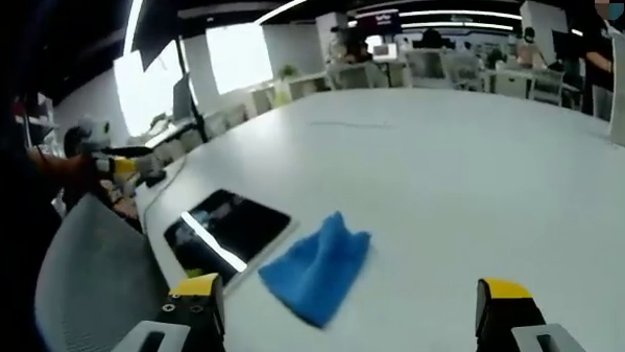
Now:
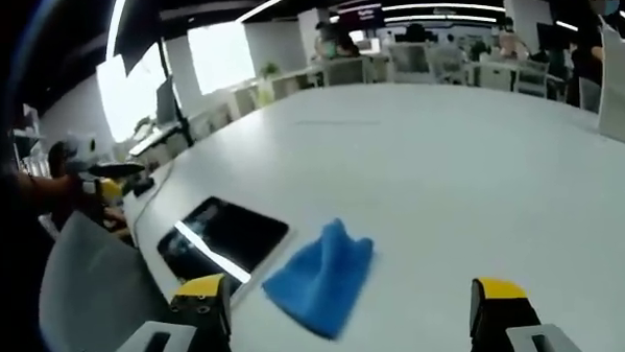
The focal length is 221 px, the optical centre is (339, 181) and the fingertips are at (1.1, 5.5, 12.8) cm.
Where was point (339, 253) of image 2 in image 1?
[336, 244]
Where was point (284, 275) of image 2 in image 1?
[281, 263]
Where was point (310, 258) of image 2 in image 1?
[307, 248]
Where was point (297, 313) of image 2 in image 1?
[290, 301]
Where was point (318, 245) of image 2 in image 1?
[316, 236]
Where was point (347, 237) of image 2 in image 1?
[345, 230]
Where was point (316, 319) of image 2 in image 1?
[308, 307]
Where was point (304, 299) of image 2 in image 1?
[298, 287]
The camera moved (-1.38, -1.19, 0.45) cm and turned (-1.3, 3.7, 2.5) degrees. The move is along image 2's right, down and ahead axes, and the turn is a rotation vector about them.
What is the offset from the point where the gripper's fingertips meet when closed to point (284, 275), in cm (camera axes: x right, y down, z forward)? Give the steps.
Match in image 1: (281, 263)
Lens distortion: small
With the camera's turn undone = (281, 263) rotated by (1.3, -3.7, -2.5) degrees = (270, 262)
Parallax in x = 270 - 284 = -14 px
Pixels from centre = 270 - 339 = -69 px
Depth = (focal length * move right - pixels from centre * move ahead) / parallax = (221 * (-1.38) - (-69) * 0.45) / (-14) = (-304.98 - (-31.05)) / (-14) = -273.93 / (-14) = 19.6 cm
Right of the camera ≈ -5.4 cm
Down from the camera ≈ 9.1 cm
From the fingertips = (right, down, depth) - fingertips = (-5.4, 9.1, 19.6) - (1.1, 5.5, 12.8) = (-6.5, 3.6, 6.8) cm
Between the fingers? no
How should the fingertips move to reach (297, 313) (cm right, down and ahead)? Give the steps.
Match in image 1: (290, 301)
Lens distortion: noticeable, but triangulation still works here
With the camera's turn undone = (290, 301) rotated by (1.3, -3.7, -2.5) degrees = (281, 299)
Parallax in x = 281 - 297 = -16 px
Pixels from centre = 281 - 339 = -58 px
Depth = (focal length * move right - pixels from centre * move ahead) / parallax = (221 * (-1.38) - (-58) * 0.45) / (-16) = (-304.98 - (-26.1)) / (-16) = -278.88 / (-16) = 17.4 cm
Right of the camera ≈ -3.8 cm
Down from the camera ≈ 12.1 cm
From the fingertips = (right, down, depth) - fingertips = (-3.8, 12.1, 17.4) - (1.1, 5.5, 12.8) = (-4.9, 6.6, 4.6) cm
Between the fingers? no
